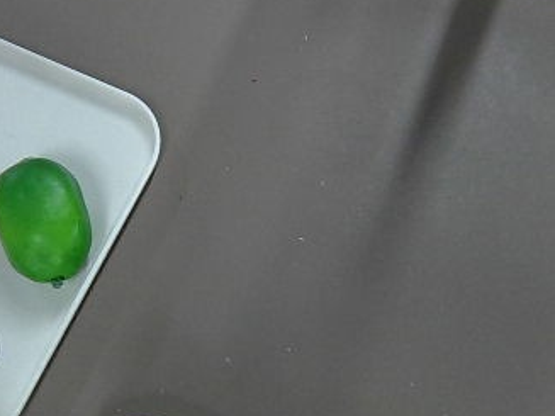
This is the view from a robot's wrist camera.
The image puts the spot at pixel [236, 272] at a depth of 44.6cm.
The direct distance between the spot at pixel [535, 48] and the spot at pixel [236, 272] works out to 23.3cm.
The distance between the lens and the spot at pixel [550, 196] is 45.9cm.
The spot at pixel [252, 352] appears at a camera distance of 43.0cm.
The spot at pixel [133, 94] appears at a camera distance of 48.5cm.
The spot at pixel [535, 48] lies at roughly 49.3cm from the camera.
